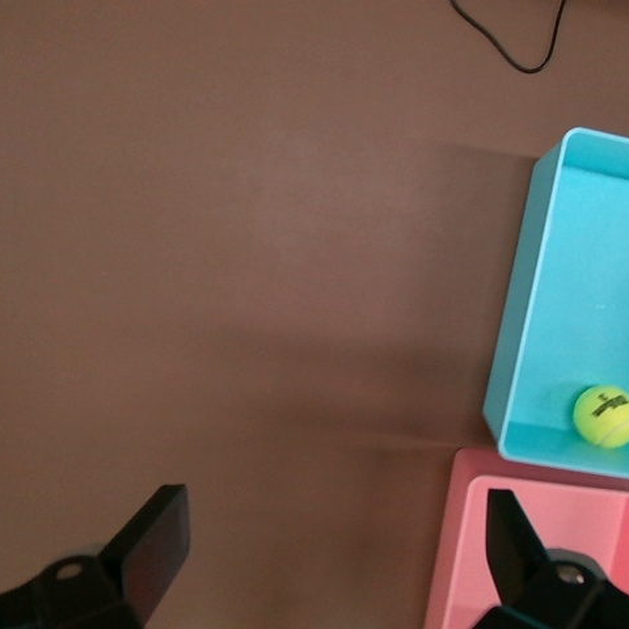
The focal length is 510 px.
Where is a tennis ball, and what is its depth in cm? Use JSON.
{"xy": [606, 413], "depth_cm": 54.8}
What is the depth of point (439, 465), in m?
0.597
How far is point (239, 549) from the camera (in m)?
0.595
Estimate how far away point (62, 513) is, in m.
0.578
